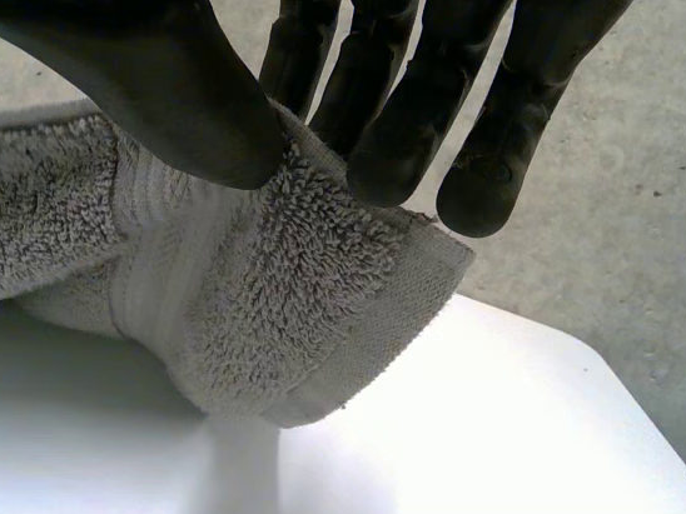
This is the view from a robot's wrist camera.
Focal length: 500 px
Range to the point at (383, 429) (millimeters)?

336 mm

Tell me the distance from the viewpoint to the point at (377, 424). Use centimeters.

34.0 cm

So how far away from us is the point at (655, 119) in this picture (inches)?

23.6 in

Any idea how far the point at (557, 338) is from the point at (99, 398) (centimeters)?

55.8 cm

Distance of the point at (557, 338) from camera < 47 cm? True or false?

False

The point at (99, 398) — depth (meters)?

0.273 m

